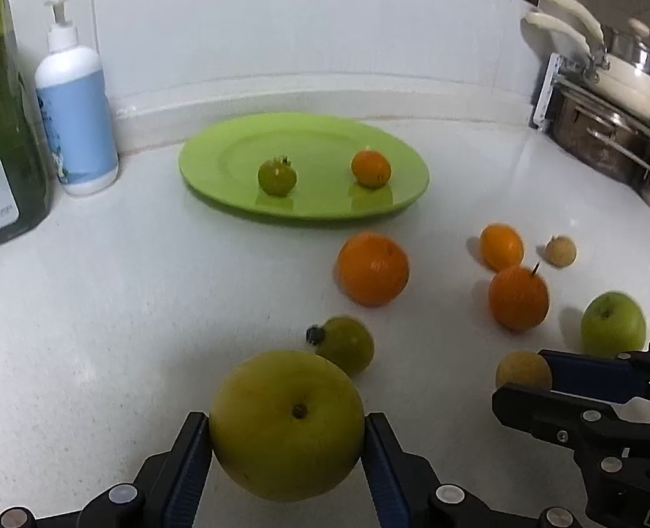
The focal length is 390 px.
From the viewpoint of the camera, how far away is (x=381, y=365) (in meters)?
0.191

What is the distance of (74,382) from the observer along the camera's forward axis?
0.519 ft

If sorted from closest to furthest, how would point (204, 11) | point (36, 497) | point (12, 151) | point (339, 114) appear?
point (36, 497)
point (12, 151)
point (204, 11)
point (339, 114)

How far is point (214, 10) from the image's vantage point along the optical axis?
329 mm

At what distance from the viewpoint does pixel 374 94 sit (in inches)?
18.73

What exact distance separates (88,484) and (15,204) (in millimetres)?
231

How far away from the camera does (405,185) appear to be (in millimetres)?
316

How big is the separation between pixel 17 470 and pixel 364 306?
20.7cm

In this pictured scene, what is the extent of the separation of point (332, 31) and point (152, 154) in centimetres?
25.6

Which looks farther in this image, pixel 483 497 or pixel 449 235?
pixel 449 235

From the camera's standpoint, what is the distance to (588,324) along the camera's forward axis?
0.668ft

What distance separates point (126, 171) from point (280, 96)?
0.194m

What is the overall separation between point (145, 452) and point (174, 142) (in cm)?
34.1

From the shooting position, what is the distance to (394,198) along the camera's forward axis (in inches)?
11.64

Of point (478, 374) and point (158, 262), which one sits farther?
point (158, 262)

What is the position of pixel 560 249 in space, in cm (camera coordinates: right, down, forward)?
(19.4, -1.9, 27.6)

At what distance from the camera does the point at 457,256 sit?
0.899ft

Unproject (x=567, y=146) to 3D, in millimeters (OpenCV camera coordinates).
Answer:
(449, -234, 589)

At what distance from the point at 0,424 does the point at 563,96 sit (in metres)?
0.851

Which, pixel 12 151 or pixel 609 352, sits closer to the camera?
pixel 609 352

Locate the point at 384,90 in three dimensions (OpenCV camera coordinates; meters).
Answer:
(0.084, -0.236, 0.479)

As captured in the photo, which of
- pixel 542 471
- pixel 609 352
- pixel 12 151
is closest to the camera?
pixel 542 471

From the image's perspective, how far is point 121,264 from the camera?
0.230 meters
